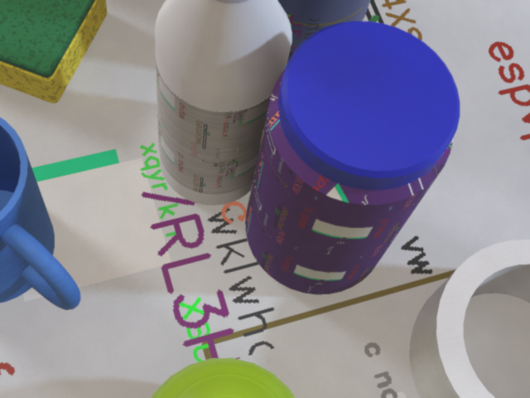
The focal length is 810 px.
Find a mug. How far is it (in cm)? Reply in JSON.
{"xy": [32, 220], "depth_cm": 37.2}
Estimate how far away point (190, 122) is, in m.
0.37
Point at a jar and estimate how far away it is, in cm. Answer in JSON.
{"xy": [347, 153], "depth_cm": 30.5}
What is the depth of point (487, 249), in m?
0.40
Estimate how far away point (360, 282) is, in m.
0.44
